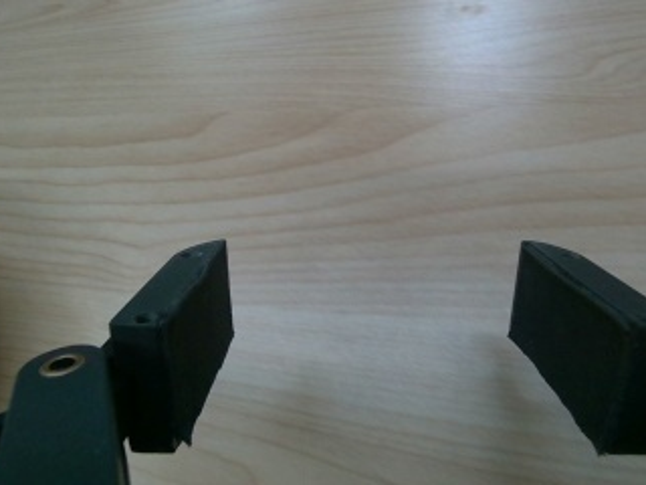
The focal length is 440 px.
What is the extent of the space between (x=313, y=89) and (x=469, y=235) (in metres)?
0.093

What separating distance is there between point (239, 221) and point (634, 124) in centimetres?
14.1

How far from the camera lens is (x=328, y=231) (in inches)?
5.86

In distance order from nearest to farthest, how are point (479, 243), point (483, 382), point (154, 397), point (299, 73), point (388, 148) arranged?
point (154, 397), point (483, 382), point (479, 243), point (388, 148), point (299, 73)

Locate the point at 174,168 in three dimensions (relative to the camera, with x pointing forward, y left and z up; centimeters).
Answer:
(17.8, 6.0, 3.0)

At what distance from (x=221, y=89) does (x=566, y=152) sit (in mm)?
143

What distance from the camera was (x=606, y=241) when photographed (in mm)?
128

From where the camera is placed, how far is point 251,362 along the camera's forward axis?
131 mm

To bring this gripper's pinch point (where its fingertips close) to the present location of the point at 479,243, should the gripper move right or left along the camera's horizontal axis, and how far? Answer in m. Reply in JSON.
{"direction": "right", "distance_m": 0.037}

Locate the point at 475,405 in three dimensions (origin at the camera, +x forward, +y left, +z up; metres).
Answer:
(0.113, -0.040, -0.043)

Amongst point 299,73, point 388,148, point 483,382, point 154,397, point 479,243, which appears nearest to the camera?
point 154,397

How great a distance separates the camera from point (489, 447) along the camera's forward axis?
0.354 feet

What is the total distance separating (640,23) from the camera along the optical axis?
0.168 m

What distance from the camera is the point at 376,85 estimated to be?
180mm

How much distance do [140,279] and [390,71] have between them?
12.8 cm

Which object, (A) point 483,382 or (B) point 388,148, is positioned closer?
(A) point 483,382

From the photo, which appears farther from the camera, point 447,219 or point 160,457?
point 447,219

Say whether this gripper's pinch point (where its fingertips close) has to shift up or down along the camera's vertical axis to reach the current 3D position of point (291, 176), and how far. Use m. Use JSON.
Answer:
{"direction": "up", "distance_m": 0.031}

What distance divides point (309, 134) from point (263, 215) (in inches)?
1.56

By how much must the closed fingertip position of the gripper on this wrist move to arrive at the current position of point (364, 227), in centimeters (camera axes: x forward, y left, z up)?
(3.5, -0.2, 1.2)

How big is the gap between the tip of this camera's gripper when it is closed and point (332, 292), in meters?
0.028

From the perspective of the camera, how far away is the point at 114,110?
205 mm

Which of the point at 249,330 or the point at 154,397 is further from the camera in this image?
the point at 249,330

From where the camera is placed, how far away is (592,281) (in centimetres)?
7.6

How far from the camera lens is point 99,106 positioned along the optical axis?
209mm

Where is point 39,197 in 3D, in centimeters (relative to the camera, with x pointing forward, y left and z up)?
(18.5, 11.8, 1.9)

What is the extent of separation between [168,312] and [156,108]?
0.514ft
